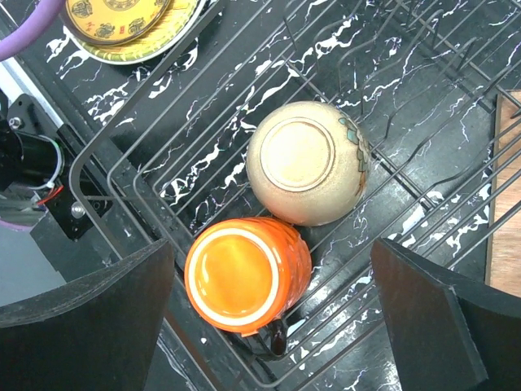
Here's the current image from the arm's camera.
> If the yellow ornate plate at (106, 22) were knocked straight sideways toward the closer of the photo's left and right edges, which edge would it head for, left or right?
left
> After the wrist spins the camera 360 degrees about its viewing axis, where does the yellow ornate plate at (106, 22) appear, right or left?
left
